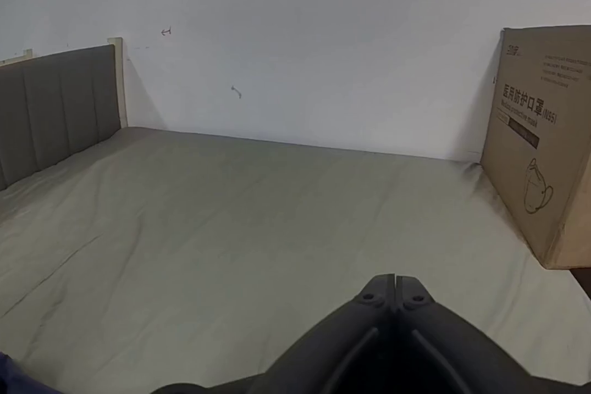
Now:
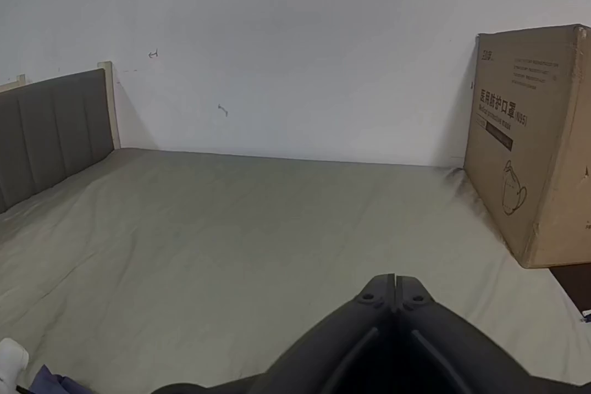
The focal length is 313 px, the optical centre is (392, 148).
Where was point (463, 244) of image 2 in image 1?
[485, 241]
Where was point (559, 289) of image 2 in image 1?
[580, 292]
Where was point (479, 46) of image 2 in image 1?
[504, 41]
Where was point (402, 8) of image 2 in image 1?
out of view
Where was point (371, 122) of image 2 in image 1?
[390, 112]
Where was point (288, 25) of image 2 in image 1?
[309, 8]
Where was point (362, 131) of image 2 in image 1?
[379, 121]
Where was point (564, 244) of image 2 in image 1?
[587, 246]
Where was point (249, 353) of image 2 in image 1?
[266, 353]
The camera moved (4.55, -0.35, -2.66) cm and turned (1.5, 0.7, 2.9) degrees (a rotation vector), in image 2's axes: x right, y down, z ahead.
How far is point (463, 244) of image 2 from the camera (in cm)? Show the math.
Match in image 1: (485, 241)
Lens distortion: too large to triangulate
Depth ≈ 67.4 cm
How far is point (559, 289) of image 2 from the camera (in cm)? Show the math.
Match in image 1: (580, 292)
Lens distortion: too large to triangulate
Depth ≈ 52.2 cm
